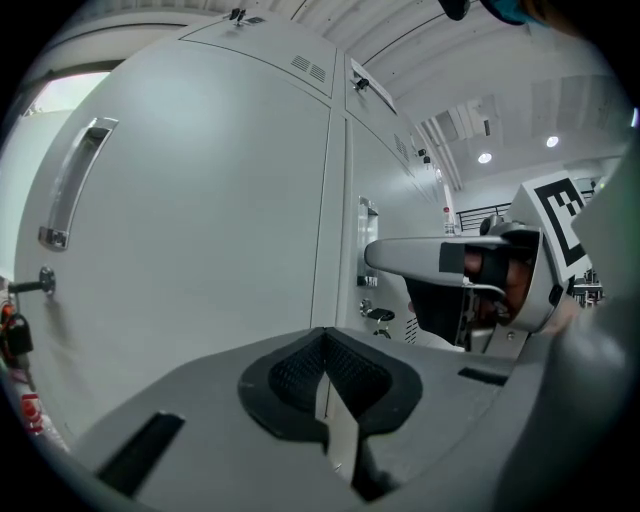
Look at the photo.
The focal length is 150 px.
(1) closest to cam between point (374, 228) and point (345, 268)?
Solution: The nearer one is point (345, 268).
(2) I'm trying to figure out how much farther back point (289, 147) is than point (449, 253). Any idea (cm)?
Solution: Around 4.8 cm deeper.
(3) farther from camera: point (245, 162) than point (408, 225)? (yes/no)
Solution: no
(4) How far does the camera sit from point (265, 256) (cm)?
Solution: Depth: 11.0 cm.
